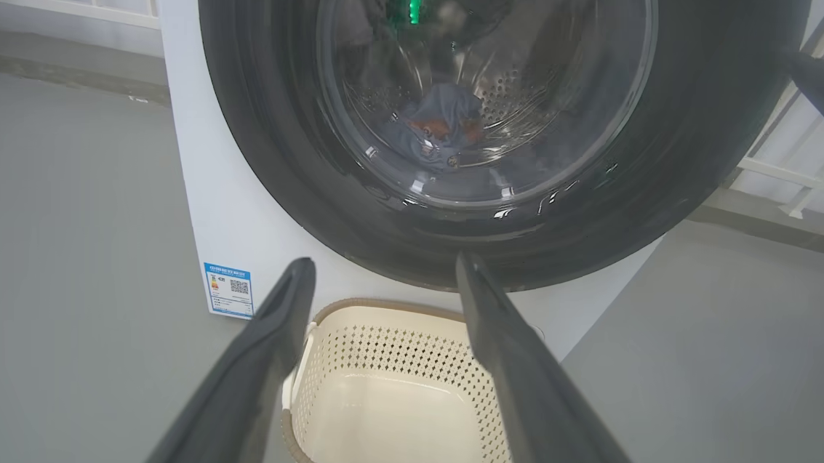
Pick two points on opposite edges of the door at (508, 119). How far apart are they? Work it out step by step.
Actual size: about 47.3 cm
Edges: (225, 119), (765, 119)
Apparent size = 765 - 225 = 540 px
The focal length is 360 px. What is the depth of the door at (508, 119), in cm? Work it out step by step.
Distance from the camera = focal length * actual size / apparent size = 360 * 47.3 / 540 = 31.5 cm
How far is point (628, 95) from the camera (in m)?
0.315
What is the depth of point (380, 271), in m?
0.412
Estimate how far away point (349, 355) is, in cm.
52.6
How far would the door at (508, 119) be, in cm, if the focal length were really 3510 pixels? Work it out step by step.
Distance from the camera = focal length * actual size / apparent size = 3510 * 47.3 / 540 = 307.4 cm
